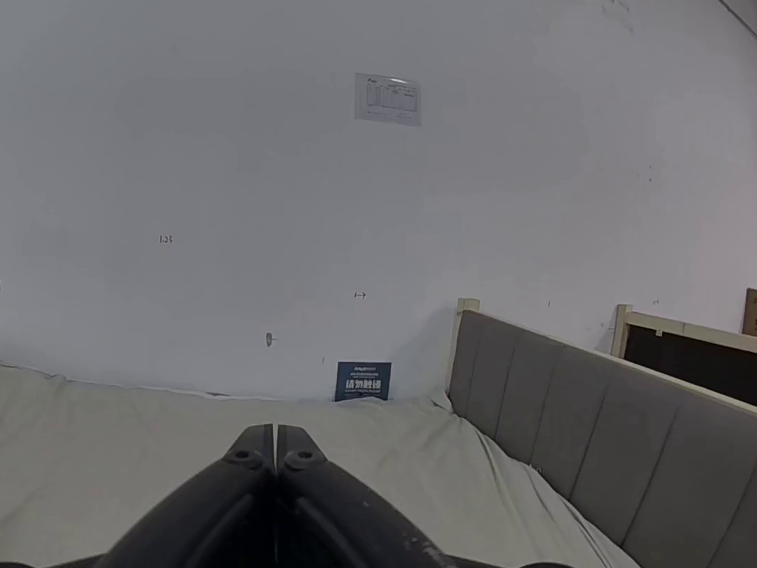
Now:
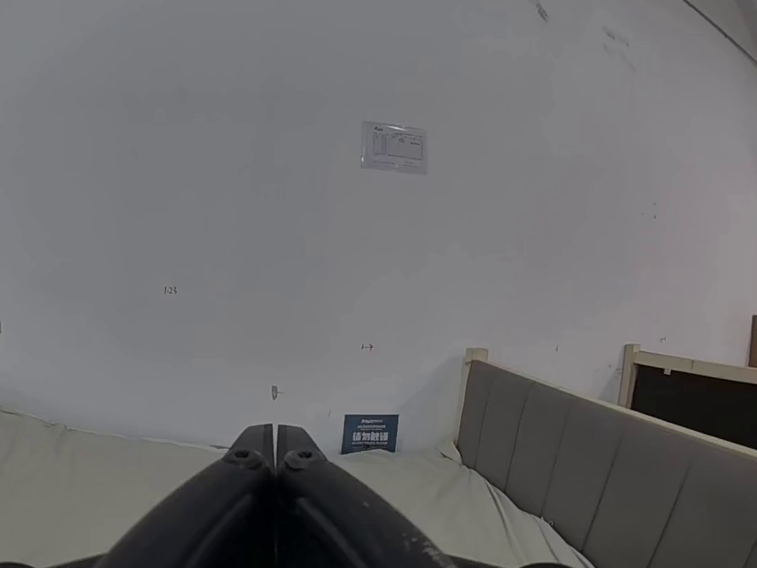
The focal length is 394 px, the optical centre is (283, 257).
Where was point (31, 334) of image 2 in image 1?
[30, 288]
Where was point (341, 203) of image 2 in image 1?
[335, 153]
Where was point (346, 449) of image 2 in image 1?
[339, 397]
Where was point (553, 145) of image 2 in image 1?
[548, 103]
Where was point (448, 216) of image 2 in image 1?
[441, 168]
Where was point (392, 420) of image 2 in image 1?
[385, 368]
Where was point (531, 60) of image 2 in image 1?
[528, 19]
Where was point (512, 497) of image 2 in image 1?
[501, 445]
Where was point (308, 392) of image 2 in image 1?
[301, 340]
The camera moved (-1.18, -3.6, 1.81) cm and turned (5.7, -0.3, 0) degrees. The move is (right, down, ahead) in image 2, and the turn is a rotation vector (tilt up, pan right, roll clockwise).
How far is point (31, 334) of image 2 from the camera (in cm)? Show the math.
Match in image 1: (30, 288)
Lens distortion: too large to triangulate
Estimated depth ~ 113.4 cm
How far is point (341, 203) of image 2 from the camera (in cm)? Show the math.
Match in image 1: (335, 153)
Lens distortion: small
With the camera's turn undone = (335, 153) rotated by (-5.7, 0.3, 0) degrees = (336, 194)
Disparity in y = 194 - 203 = -9 px, too small to triangulate
Estimated depth ~ 120.1 cm
